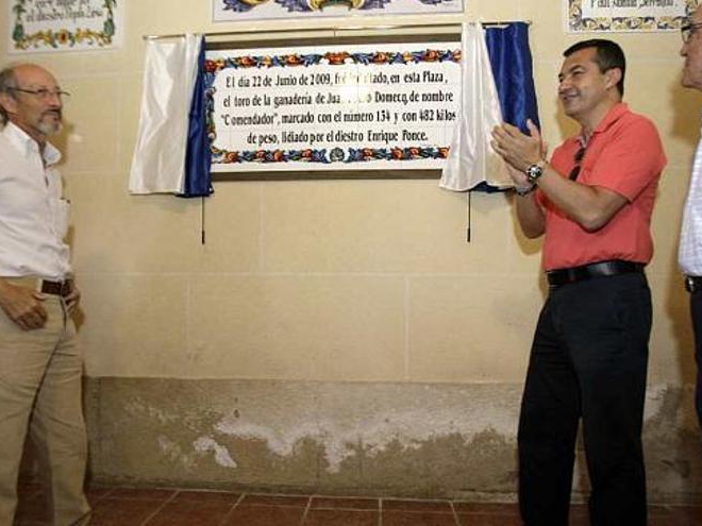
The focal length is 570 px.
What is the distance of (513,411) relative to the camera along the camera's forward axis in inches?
103

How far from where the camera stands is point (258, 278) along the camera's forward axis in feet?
8.84

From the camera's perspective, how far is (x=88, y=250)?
2.74 meters

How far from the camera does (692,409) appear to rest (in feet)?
8.55

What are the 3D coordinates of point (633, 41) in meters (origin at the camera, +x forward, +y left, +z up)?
(2.61, -1.26, 0.99)

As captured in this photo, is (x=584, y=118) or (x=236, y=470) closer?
(x=584, y=118)

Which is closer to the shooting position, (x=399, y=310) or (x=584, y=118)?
(x=584, y=118)

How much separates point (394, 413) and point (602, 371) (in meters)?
1.11

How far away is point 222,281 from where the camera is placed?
271cm

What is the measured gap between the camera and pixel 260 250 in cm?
270

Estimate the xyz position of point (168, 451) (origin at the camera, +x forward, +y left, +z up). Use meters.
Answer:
(2.68, 0.87, -0.89)

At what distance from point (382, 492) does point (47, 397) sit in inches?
58.6

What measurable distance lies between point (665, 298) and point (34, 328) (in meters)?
2.57

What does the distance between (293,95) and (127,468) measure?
1.93 meters

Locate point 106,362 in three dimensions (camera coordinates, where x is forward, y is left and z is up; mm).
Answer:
(2734, 1188, -487)

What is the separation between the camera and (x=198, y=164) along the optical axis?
2.66 meters

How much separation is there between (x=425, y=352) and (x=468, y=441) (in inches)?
17.3

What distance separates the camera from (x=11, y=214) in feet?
6.16

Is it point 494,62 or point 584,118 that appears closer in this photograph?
point 584,118

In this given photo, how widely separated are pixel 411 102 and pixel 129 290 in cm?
161

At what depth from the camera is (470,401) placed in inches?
103
